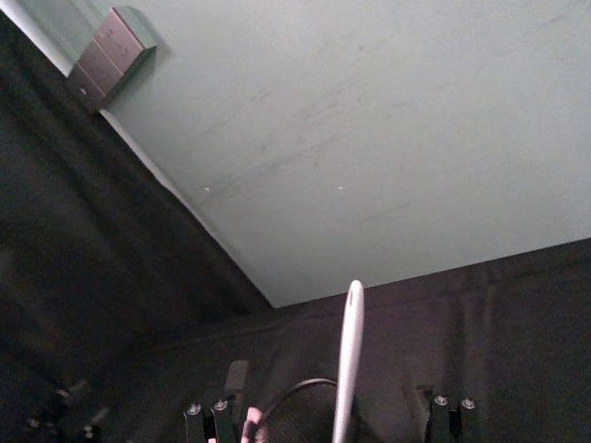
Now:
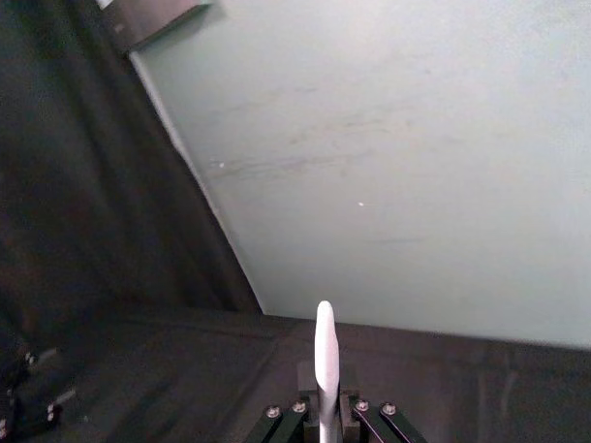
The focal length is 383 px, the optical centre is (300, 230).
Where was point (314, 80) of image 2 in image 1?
[265, 86]
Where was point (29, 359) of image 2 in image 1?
[61, 393]
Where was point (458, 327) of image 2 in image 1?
hidden
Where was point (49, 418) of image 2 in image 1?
[88, 435]
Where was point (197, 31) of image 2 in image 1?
[151, 73]
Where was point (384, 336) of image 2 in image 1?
[377, 292]
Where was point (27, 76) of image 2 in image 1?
[12, 154]
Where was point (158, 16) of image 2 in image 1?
[113, 71]
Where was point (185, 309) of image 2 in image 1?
[201, 327]
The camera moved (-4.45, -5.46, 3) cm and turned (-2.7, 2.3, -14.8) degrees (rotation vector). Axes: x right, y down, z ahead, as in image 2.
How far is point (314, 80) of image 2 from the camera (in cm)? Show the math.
Match in image 1: (265, 86)
Lens distortion: small
Without the rotation = (265, 86) rotated by (2.7, -2.3, 14.8) degrees = (290, 59)
Parallax in x = 290 - 314 = -24 px
Pixels from centre = 290 - 300 = -10 px
Depth = (focal length * move right - pixels from centre * move ahead) / parallax = (383 * (-4.45) - (-10) * 3) / (-24) = (-1704.35 - (-30)) / (-24) = -1674.35 / (-24) = 69.8 cm
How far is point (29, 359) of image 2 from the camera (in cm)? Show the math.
Match in image 1: (61, 393)
Lens distortion: small
Without the rotation = (61, 393) rotated by (2.7, -2.3, 14.8) degrees = (11, 308)
Parallax in y = 308 - 359 = -51 px
Pixels from centre = 308 - 230 = 78 px
Depth = (focal length * move down - pixels from centre * move ahead) / parallax = (383 * (-5.46) - 78 * 3) / (-51) = (-2091.18 - 234) / (-51) = -2325.18 / (-51) = 45.6 cm
